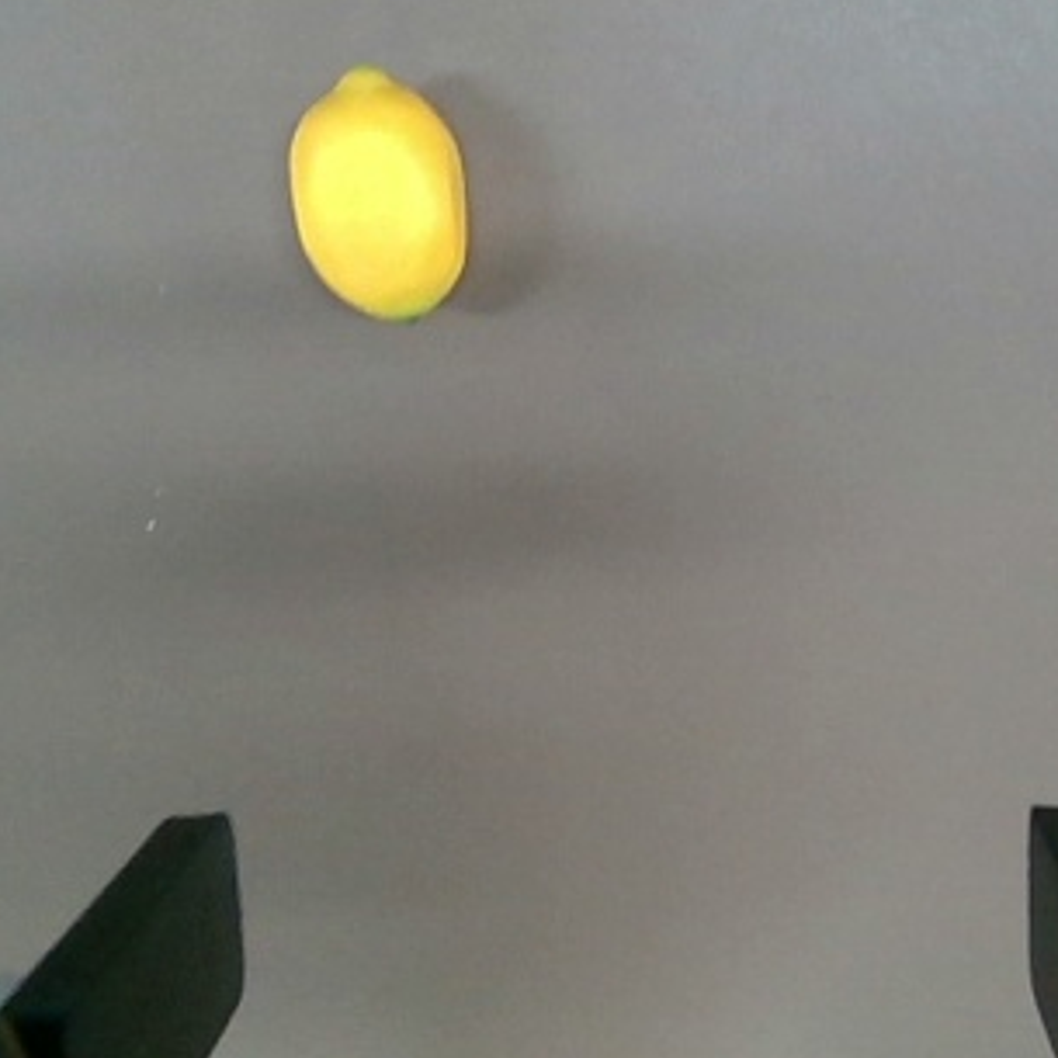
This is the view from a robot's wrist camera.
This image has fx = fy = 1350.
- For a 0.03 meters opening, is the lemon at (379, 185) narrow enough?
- no
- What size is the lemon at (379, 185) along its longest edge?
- 91 millimeters, roughly.
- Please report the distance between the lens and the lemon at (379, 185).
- That's 466 millimeters.
